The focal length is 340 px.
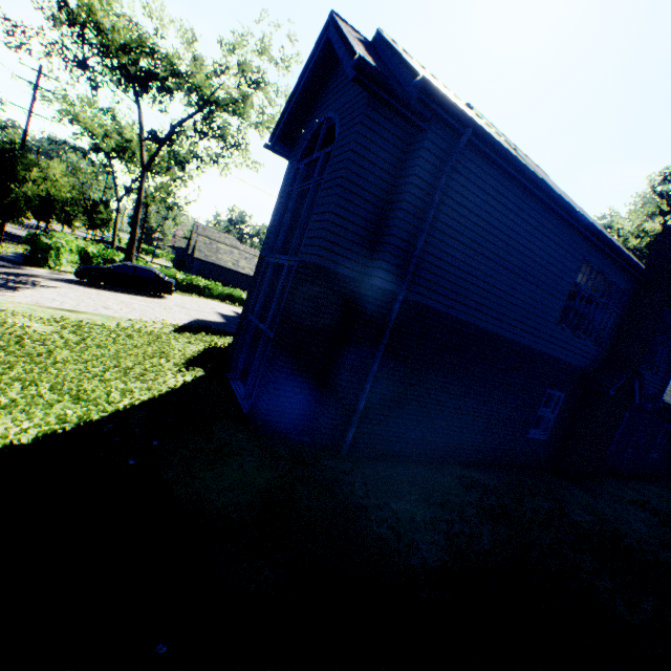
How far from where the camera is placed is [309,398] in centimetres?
711

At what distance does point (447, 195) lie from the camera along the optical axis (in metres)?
6.73

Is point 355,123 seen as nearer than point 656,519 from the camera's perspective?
Yes

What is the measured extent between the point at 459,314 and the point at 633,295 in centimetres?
764

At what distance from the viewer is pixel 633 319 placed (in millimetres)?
10789

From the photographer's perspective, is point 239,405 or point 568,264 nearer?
point 239,405

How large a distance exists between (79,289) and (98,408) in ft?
43.5

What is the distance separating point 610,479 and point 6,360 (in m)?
19.0

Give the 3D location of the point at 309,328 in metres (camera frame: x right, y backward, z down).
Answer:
(-0.51, -6.70, -0.14)

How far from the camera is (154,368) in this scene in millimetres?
9195

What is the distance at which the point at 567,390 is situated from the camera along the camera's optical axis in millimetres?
10656

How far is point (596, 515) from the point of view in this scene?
28.0ft

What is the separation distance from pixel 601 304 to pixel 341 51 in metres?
10.1

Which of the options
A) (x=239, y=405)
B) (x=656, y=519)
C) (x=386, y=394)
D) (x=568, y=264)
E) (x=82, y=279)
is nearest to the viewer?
(x=386, y=394)

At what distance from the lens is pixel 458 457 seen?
9008 mm

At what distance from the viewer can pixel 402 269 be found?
669 centimetres

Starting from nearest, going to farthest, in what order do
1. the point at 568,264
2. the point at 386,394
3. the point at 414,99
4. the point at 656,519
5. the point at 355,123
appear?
the point at 414,99, the point at 355,123, the point at 386,394, the point at 568,264, the point at 656,519

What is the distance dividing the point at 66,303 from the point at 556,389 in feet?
59.1

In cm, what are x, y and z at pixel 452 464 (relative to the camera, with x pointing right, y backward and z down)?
(303, -869, 335)

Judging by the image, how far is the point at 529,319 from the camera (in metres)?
8.90

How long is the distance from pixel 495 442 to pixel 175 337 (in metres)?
11.6

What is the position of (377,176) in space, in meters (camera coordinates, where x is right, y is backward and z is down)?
(0.83, -6.55, -3.10)

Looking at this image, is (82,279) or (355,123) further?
(82,279)
